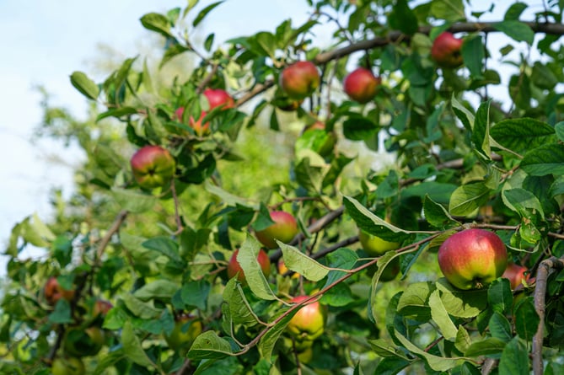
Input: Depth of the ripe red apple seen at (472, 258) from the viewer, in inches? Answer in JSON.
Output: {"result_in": 40.2}
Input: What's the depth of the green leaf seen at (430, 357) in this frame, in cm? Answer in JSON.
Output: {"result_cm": 95.3}
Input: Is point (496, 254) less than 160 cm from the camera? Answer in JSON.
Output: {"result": true}
